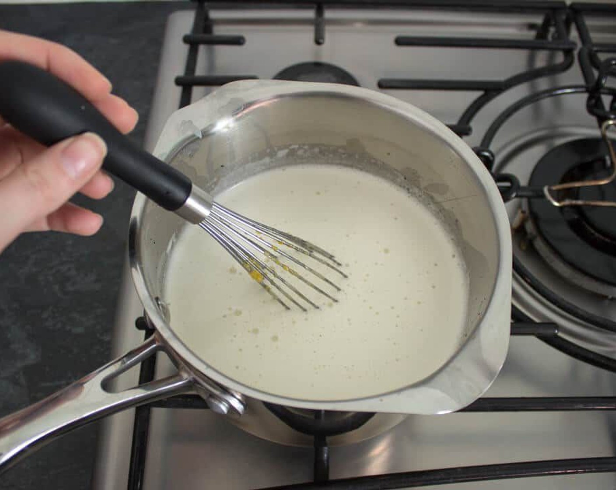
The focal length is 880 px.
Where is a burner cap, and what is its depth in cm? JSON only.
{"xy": [317, 73], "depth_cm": 47.3}
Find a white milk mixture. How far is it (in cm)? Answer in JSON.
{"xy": [369, 307], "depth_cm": 43.5}
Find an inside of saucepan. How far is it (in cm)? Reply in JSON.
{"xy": [359, 148], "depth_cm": 46.7}
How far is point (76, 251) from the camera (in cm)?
45.6
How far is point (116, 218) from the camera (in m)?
0.466
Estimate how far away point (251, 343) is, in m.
0.421
